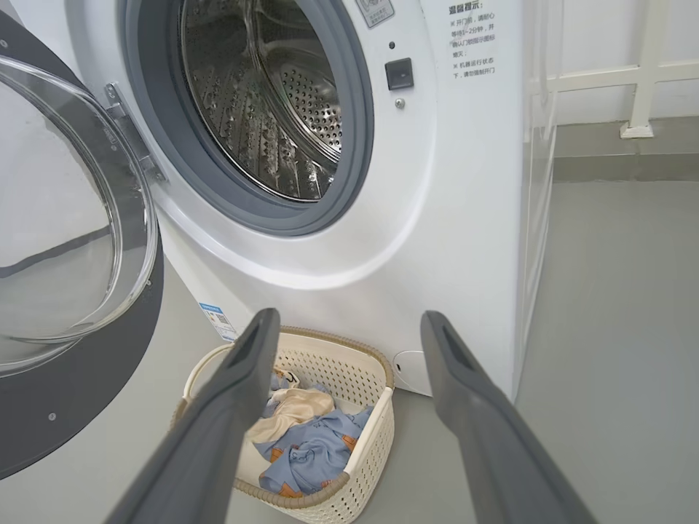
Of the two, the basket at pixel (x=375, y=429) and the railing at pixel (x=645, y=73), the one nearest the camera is the basket.
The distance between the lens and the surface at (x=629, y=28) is 80.7 cm.
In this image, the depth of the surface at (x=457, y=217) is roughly 32.9 cm.
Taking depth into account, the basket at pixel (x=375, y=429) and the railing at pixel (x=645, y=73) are 100.4 cm apart.
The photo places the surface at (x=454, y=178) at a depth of 30.9 cm.
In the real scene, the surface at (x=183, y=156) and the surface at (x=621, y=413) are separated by 67.0 cm, point to point.
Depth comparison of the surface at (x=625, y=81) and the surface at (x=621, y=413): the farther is the surface at (x=625, y=81).
